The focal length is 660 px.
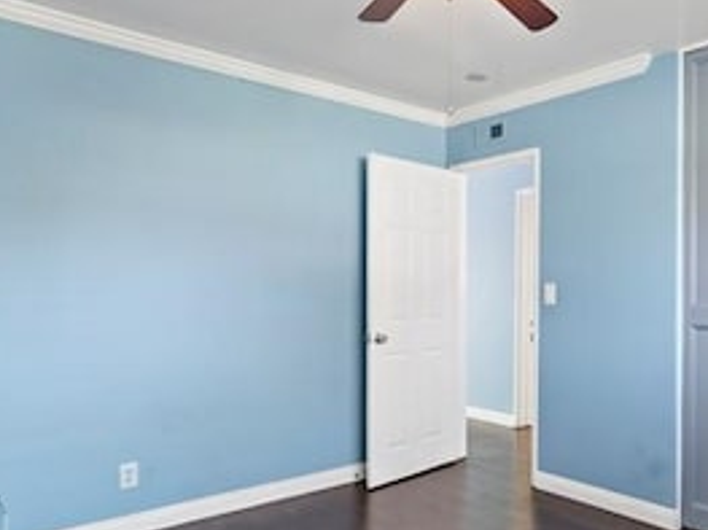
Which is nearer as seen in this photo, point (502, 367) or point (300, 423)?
point (300, 423)

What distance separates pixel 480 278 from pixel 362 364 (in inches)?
87.4

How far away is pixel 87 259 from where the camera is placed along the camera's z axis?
138 inches

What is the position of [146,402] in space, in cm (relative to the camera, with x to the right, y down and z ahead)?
(-93, 68, 363)

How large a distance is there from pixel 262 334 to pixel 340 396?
25.0 inches

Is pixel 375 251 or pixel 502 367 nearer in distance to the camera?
pixel 375 251

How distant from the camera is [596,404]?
3.48 m

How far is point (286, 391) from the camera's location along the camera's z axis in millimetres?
4019

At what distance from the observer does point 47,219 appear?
342cm

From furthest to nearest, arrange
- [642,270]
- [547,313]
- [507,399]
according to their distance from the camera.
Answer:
1. [507,399]
2. [547,313]
3. [642,270]

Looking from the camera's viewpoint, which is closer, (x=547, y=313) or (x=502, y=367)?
(x=547, y=313)

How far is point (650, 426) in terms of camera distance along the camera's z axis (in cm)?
316

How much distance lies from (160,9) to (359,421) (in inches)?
98.0

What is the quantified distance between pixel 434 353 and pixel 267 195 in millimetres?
1476

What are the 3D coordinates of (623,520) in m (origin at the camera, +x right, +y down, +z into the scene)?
(1.42, 1.35, 3.20)

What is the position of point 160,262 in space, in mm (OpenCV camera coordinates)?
(-881, -8, 3671)

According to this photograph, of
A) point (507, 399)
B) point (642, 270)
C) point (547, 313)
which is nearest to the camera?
point (642, 270)

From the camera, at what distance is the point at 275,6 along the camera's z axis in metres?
3.10

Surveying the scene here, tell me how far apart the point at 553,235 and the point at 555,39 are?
3.88 feet

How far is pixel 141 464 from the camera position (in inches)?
142

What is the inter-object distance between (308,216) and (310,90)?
29.3 inches

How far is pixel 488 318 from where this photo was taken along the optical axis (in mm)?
5966

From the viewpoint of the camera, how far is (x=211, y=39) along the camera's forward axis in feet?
11.7
